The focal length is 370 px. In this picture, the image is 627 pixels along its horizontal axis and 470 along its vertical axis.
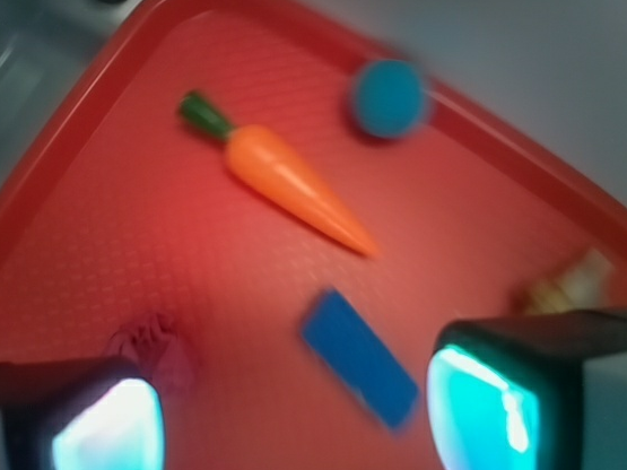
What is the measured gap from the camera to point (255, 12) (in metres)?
0.214

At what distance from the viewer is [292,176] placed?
0.620 feet

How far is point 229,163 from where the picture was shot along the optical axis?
0.194 meters

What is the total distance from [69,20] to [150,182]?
0.136 meters

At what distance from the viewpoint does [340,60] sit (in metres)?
0.212

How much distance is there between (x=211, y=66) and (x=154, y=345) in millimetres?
156

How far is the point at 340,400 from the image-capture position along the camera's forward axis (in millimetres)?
184

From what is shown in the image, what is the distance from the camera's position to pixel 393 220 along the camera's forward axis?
20.0 cm

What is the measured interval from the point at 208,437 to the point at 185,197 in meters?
0.124

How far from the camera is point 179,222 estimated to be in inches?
7.65

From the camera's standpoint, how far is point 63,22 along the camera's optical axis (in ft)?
0.740

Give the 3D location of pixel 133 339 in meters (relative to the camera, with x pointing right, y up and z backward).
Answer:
(-0.091, -0.053, -0.181)

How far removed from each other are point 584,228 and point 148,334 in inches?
9.51

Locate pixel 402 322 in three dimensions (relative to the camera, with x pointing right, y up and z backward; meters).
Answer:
(0.046, -0.045, -0.191)

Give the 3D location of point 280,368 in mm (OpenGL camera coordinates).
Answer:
(-16, -67, -185)

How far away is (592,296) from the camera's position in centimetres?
19.1

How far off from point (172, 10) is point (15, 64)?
0.384ft

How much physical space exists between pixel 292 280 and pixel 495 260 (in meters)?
0.109
